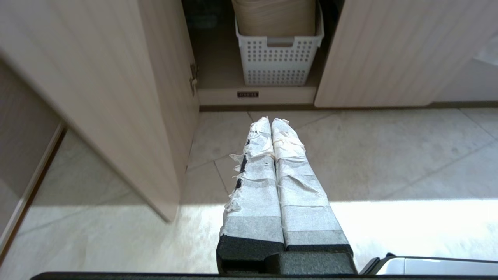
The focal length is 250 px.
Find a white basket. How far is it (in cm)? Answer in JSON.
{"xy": [275, 65], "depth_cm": 82.0}
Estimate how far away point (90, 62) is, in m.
0.307
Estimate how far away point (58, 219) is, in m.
0.722
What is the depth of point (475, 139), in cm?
85.6
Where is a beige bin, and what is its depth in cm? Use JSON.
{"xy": [269, 18], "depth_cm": 70.3}
